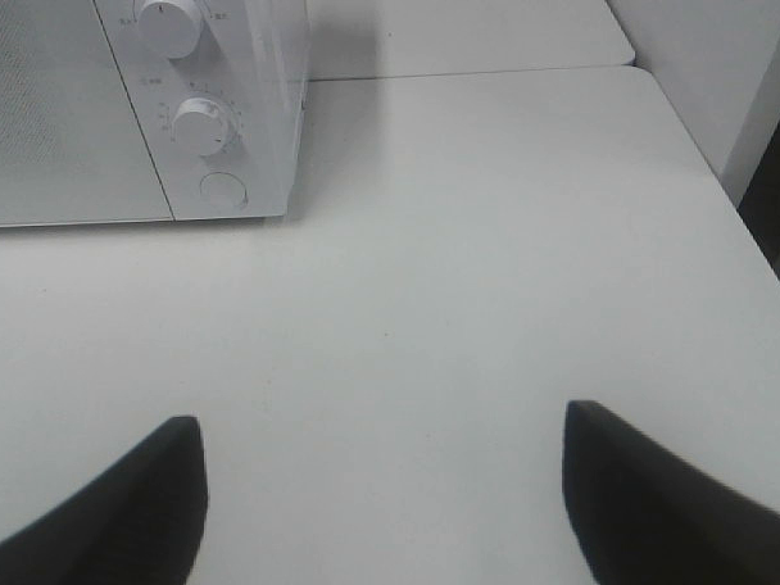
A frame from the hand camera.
[request] If the camera wanted to lean toward the round button located at (x=171, y=25), which way would it lean, right or left? Answer in JSON.
[reply] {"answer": "left"}
[request] Which way should the microwave located at (x=113, y=109) slide to get closer to the centre of the photo, right or left? Answer in JSON.
[reply] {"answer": "right"}
[request] Suppose the picture is rotated 270 degrees clockwise. Is the round button located at (x=171, y=25) then in the top or bottom half? Answer in JSON.
[reply] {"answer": "bottom"}
